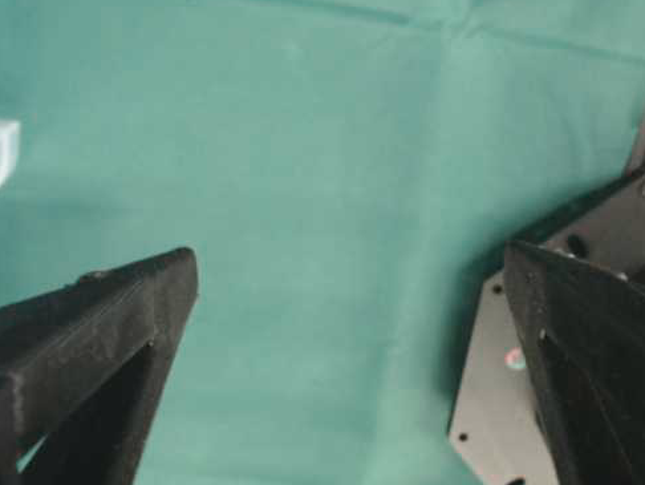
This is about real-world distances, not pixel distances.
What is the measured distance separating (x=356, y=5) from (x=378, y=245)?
109 millimetres

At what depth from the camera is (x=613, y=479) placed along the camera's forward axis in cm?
11.7

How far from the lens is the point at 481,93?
378 mm

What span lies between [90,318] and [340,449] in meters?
0.345

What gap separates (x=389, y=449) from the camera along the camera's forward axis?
0.444 metres

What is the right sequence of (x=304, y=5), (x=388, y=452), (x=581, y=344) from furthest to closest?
(x=388, y=452) > (x=304, y=5) > (x=581, y=344)

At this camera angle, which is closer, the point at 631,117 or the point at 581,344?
the point at 581,344

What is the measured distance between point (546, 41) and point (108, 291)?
11.45 inches

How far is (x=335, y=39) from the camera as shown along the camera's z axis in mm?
369

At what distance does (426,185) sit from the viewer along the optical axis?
39.3 cm

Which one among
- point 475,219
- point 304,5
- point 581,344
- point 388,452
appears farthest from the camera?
point 388,452

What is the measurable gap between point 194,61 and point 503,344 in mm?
193

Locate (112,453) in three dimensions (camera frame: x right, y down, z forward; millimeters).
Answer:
(-30, 30, 125)

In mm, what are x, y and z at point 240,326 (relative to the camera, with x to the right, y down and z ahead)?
(-39, 40, 418)

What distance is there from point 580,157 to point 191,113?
176 mm

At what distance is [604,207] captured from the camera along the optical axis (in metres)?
0.383

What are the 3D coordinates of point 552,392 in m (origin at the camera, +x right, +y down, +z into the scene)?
(0.036, 0.023, 0.134)

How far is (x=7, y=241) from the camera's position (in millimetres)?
401

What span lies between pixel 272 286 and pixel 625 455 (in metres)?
0.300

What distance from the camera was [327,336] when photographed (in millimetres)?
421

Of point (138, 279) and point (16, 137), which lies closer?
point (138, 279)

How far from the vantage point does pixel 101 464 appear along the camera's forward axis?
0.403ft

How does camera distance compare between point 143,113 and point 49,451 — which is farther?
point 143,113
